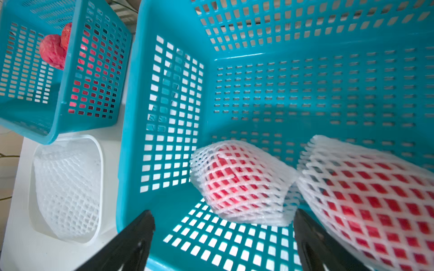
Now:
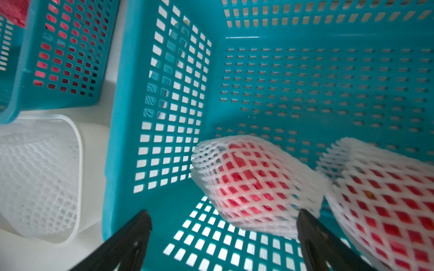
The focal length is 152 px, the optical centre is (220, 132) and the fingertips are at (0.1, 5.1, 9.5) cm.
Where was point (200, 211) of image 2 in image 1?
[198, 210]
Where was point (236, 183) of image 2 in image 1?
[219, 179]
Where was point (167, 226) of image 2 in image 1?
[168, 221]
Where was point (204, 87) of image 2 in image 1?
[199, 102]
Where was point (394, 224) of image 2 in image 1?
[348, 205]
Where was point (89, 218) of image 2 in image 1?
[108, 221]
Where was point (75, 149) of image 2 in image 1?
[98, 162]
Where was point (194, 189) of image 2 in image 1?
[193, 191]
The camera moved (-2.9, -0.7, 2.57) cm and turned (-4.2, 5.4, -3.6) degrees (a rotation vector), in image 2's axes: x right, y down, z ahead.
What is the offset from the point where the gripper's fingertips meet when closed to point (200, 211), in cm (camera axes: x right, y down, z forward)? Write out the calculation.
Match in image 1: (198, 210)
Lens distortion: small
With the camera's turn undone = (198, 210) rotated by (4.2, -5.4, 3.6) degrees = (180, 196)
Parallax in x = 180 − 200 = -20 px
Pixels from centre = 180 − 220 = -40 px
Depth = (focal length × move right − pixels from centre × move ahead) ÷ parallax = (152 × (-2.9) − (-40) × 2.57) ÷ (-20) = (-440.8 − (-102.8)) ÷ (-20) = -338 ÷ (-20) = 16.9 cm
Right of the camera ≈ -2.2 cm
Down from the camera ≈ 8.2 cm
Offset = (right, down, depth) − fingertips = (-2.2, 8.2, 16.9) − (0.1, 5.1, 9.5) = (-2.3, 3.1, 7.4) cm
Between the fingers? no
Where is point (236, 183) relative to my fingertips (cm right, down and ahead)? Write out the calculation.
Match in image 1: (219, 179)
Lens distortion: small
With the camera's turn undone = (219, 179) rotated by (4.2, -5.4, 3.6) degrees = (202, 167)
Parallax in x = 202 − 236 = -34 px
Pixels from centre = 202 − 220 = -18 px
Depth = (focal length × move right − pixels from centre × move ahead) ÷ parallax = (152 × (-2.9) − (-18) × 2.57) ÷ (-34) = (-440.8 − (-46.26)) ÷ (-34) = -394.54 ÷ (-34) = 11.6 cm
Right of the camera ≈ 1.2 cm
Down from the camera ≈ 3.6 cm
Offset = (right, down, depth) − fingertips = (1.2, 3.6, 11.6) − (0.1, 5.1, 9.5) = (1.1, -1.5, 2.1) cm
Between the fingers? no
